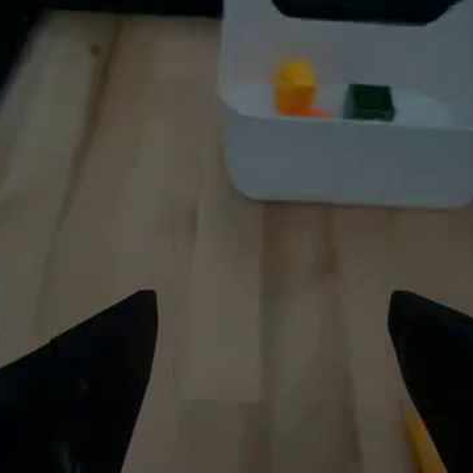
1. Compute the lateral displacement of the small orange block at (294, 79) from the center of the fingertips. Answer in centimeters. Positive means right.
2.8
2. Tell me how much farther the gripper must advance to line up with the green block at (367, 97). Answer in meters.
0.234
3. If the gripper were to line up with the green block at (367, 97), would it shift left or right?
right
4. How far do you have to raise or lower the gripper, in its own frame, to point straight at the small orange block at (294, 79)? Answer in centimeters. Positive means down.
-6.0
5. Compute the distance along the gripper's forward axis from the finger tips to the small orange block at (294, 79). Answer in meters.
0.231
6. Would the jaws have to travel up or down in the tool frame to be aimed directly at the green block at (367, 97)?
up
